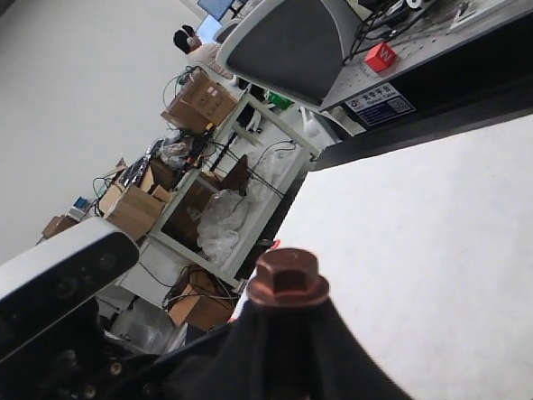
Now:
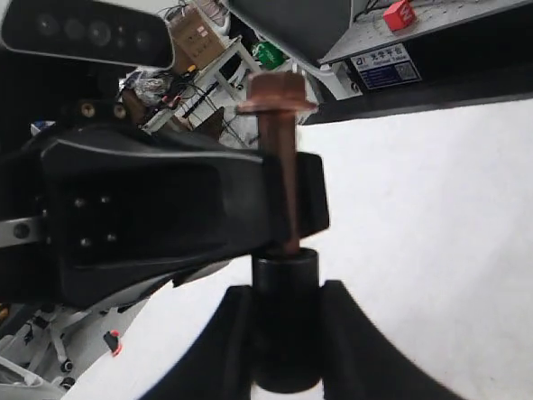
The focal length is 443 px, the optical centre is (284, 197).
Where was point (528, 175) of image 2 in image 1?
[520, 198]
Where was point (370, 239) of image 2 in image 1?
[386, 282]
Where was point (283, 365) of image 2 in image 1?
moved
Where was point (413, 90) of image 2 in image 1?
[408, 122]
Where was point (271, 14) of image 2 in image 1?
[269, 68]
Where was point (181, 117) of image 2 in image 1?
[208, 172]
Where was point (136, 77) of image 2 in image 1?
[160, 145]
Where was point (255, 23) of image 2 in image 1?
[256, 78]
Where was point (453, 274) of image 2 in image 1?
[463, 309]
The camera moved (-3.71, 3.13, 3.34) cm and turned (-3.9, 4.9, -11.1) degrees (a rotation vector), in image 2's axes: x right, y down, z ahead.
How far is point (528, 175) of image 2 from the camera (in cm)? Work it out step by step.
Match in image 1: (520, 198)
Lens distortion: small
Without the rotation = (520, 198) rotated by (3.9, -4.9, 11.1) degrees = (472, 209)
Shift in x = 472 - 528 = -56 px
Pixels from centre = 472 - 284 = 188 px
Depth = (focal length × move right - pixels from centre × move ahead) / shift = (443 × (-3.71) - 188 × 3.34) / (-56) = (-1643.53 - 627.92) / (-56) = -2271.45 / (-56) = 40.6 cm
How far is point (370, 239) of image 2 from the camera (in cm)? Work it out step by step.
Match in image 1: (386, 282)
Lens distortion: small
Without the rotation = (386, 282) rotated by (3.9, -4.9, 11.1) degrees = (331, 264)
Shift in x = 331 - 370 = -39 px
Pixels from centre = 331 - 284 = 47 px
Depth = (focal length × move right - pixels from centre × move ahead) / shift = (443 × (-3.71) - 47 × 3.34) / (-39) = (-1643.53 - 156.98) / (-39) = -1800.51 / (-39) = 46.2 cm
